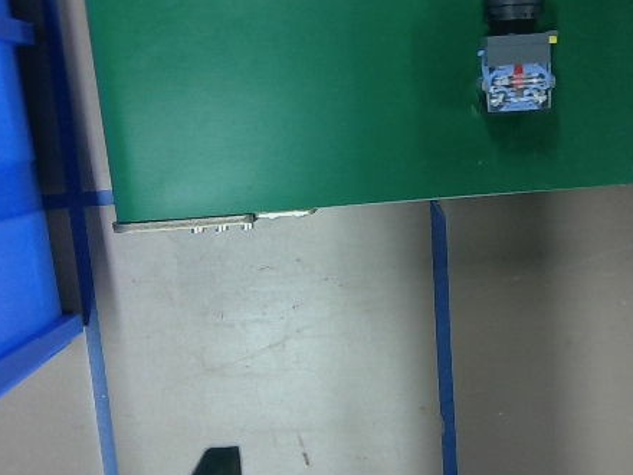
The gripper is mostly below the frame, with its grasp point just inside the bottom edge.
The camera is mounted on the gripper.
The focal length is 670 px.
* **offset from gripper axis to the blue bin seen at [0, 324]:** 24.0 centimeters left, then 2.6 centimeters down
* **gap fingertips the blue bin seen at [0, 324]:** 32.2 centimeters
